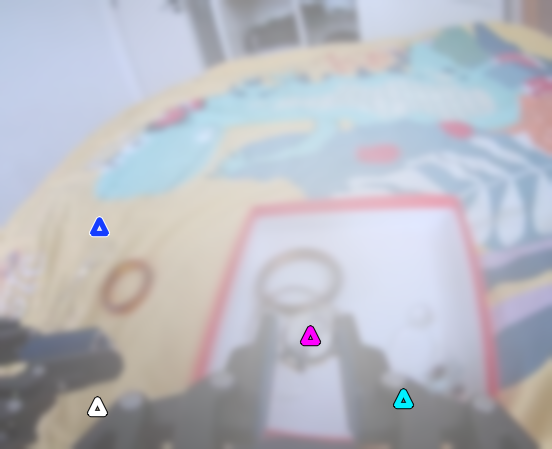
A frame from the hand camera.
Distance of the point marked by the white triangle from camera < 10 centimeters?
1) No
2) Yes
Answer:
1
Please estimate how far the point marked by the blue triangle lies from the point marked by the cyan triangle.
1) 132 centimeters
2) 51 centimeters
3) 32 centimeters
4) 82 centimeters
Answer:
2
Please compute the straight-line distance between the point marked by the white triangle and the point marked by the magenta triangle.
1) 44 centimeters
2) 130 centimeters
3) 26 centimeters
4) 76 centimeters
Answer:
3
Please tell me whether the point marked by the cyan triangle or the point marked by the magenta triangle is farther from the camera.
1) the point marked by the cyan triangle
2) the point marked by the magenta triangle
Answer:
2
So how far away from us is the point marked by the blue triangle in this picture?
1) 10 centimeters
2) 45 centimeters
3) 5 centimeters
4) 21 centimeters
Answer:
2
